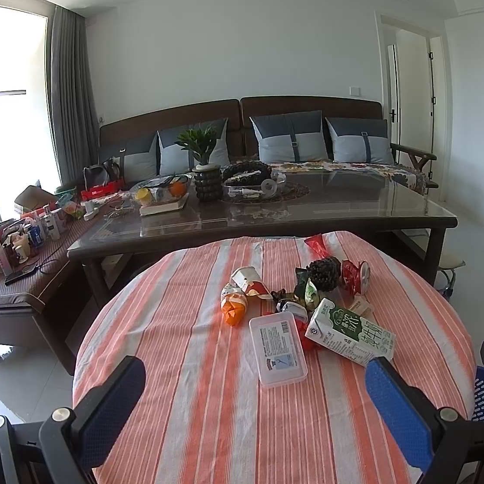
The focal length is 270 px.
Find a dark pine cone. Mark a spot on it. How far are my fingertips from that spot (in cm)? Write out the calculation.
Where the fingertips would meet: at (253, 347), depth ≈ 13.1 cm
Dark pine cone: at (325, 270), depth ≈ 40.8 cm
Forward = object depth - fingertip depth = 40.8 - 13.1 = 27.7 cm
Right of the fingertips ≈ 11.2 cm
Down from the fingertips ≈ -4.6 cm
Distance = sqrt(forward^2 + right^2 + down^2) = sqrt(27.7^2 + 11.2^2 + (-4.6)^2) = 30.2 cm
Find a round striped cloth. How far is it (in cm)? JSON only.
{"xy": [214, 457], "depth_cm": 23.7}
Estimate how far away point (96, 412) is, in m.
0.067
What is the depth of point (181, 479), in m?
0.213
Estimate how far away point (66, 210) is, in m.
1.188
